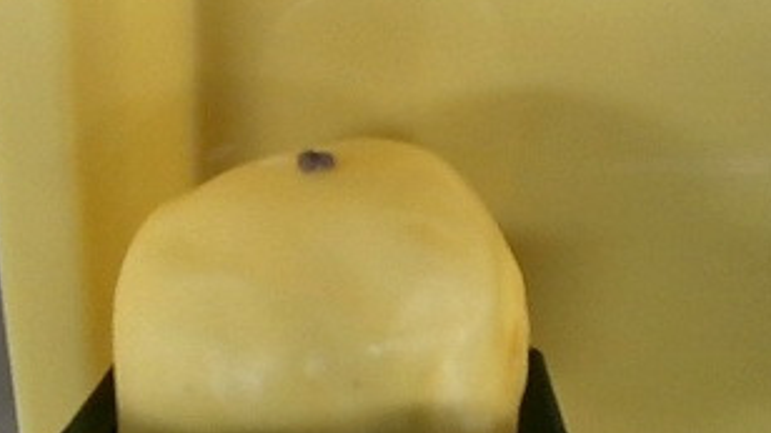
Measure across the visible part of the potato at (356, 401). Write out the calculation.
Real size ~ 5.4 cm
Opposite edges: (118, 401), (519, 401)
Size in pixels = 519 - 118 = 401 px
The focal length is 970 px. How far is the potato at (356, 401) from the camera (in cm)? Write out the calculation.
Depth = focal length * real size / size in pixels = 970 * 5.4 / 401 = 13.1 cm
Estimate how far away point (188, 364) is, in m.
0.122
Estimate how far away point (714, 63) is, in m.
0.155
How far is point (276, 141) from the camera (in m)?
0.176
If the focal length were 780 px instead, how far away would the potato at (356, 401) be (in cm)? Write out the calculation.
Depth = focal length * real size / size in pixels = 780 * 5.4 / 401 = 10.5 cm
